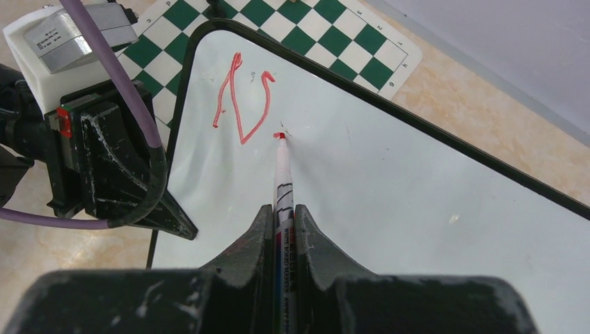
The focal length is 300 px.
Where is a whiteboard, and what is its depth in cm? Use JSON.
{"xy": [421, 211], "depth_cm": 18.0}
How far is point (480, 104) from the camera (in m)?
0.421
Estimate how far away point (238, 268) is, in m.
0.071
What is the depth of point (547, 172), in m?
0.412
